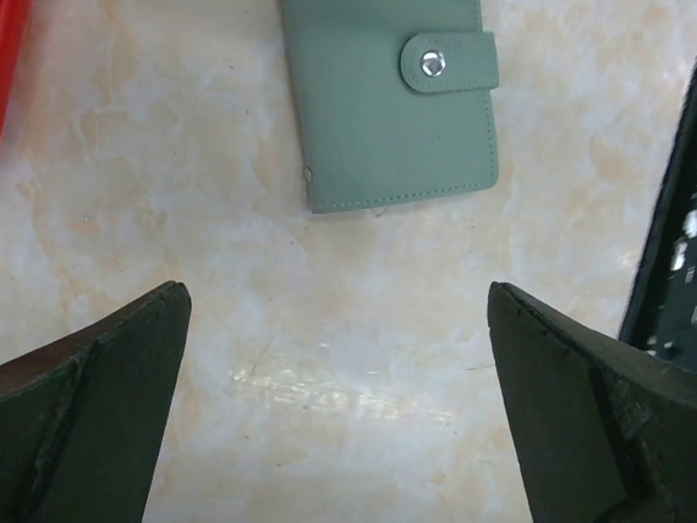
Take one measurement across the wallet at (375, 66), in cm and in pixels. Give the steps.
Physical span: about 8.0 cm
Edges: (291, 78), (495, 49)
Apparent span = sqrt((495 - 291)^2 + (78 - 49)^2) = 206 px
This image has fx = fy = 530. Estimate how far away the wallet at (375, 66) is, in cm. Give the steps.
Depth = focal length * physical span / apparent span = 530 * 8.0 / 206 = 20.6 cm
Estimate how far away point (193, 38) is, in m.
0.21
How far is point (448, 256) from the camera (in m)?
0.23
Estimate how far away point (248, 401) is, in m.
0.23
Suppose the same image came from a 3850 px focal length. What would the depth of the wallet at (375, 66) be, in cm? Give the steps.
Depth = focal length * physical span / apparent span = 3850 * 8.0 / 206 = 149.5 cm
